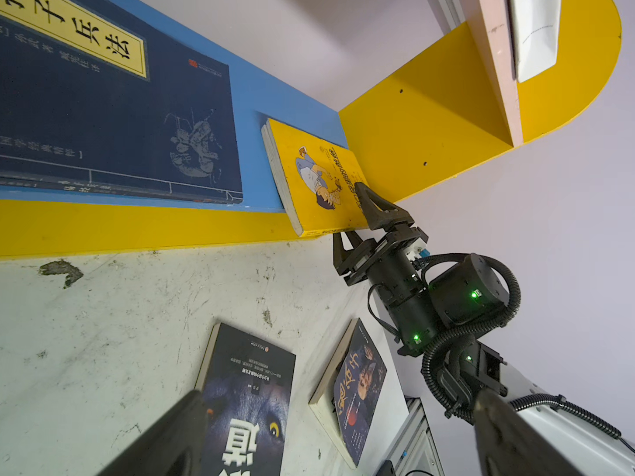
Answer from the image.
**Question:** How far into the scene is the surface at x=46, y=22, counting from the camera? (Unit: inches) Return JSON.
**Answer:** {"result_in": 7.8}

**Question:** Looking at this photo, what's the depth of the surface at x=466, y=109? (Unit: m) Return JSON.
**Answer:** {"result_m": 0.431}

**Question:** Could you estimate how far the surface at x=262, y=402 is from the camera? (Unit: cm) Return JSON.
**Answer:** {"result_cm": 41.6}

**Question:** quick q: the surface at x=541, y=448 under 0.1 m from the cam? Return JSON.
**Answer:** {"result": true}

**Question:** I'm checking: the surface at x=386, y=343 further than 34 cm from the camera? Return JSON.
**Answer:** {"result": true}

